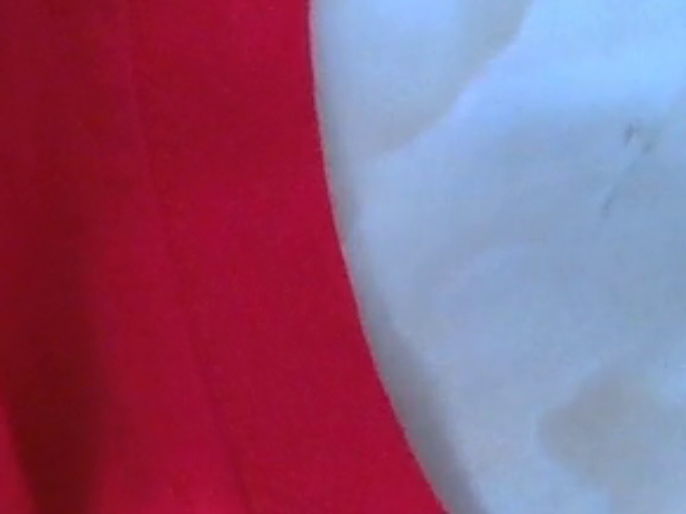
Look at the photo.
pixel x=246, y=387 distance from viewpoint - 4.1 in
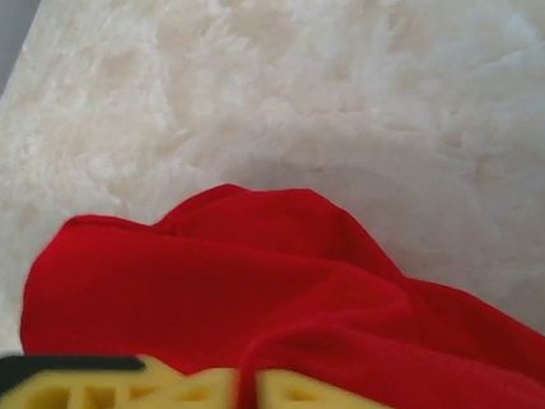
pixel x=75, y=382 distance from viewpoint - 4.8 in
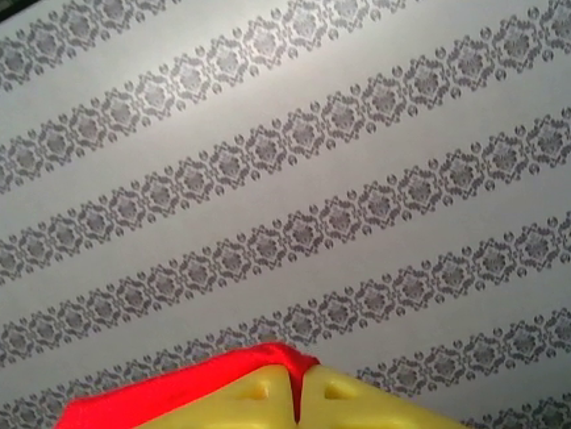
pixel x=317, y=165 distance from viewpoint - 28.8 in
